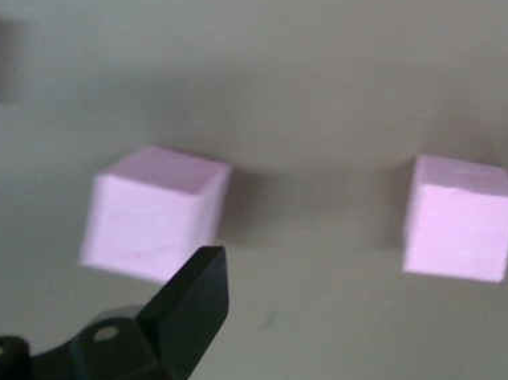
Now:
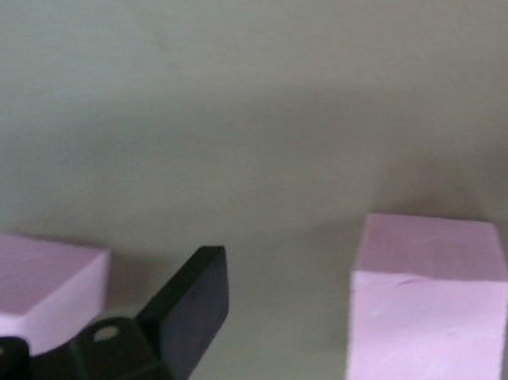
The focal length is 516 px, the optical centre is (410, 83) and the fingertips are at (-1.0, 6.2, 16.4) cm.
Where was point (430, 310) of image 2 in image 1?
[467, 212]
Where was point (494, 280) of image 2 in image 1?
out of view
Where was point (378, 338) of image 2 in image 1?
[432, 228]
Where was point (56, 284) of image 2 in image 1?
[207, 180]
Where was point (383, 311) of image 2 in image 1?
[437, 211]
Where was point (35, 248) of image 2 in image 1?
[179, 157]
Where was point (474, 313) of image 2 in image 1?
[494, 217]
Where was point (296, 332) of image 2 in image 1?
[358, 235]
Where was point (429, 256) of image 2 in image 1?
[467, 180]
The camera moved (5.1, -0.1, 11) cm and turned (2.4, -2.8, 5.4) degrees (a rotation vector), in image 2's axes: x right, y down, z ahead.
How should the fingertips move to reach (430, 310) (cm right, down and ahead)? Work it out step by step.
Match in image 1: (467, 212)
Lens distortion: small
With the camera's turn undone = (467, 212) rotated by (-2.4, 2.8, -5.4) degrees = (507, 229)
Disparity in y = 229 - 310 = -81 px
Pixels from centre = 229 - 83 = 146 px
Depth = (focal length × move down - pixels from centre × move ahead) / disparity = (516 × (-0.1) - 146 × 11) / (-81) = (-51.6 - 1606) / (-81) = -1657.6 / (-81) = 20.5 cm
Right of the camera = (x - centre x) × depth / focal length = (430 - 410) × 20.5 / 516 = 0.8 cm
Down from the camera = (y - centre y) × depth / focal length = (310 - 83) × 20.5 / 516 = 9.0 cm
From the fingertips = (right, down, depth) - fingertips = (0.8, 9.0, 20.5) - (-1.0, 6.2, 16.4) = (1.8, 2.8, 4.1) cm
Is that point where the fingertips would close? no
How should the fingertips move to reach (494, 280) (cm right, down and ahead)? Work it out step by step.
Match in image 1: out of view, so can't triangulate
Depth by eye ≈ 19.8 cm
Right of the camera = (x - centre x) × depth / focal length = (494 - 410) × 19.8 / 516 = 3.2 cm
Down from the camera = (y - centre y) × depth / focal length = (280 - 83) × 19.8 / 516 = 7.6 cm
From the fingertips = (right, down, depth) - fingertips = (3.2, 7.6, 19.8) - (-1.0, 6.2, 16.4) = (4.2, 1.4, 3.4) cm
Is that point where the fingertips would close? no
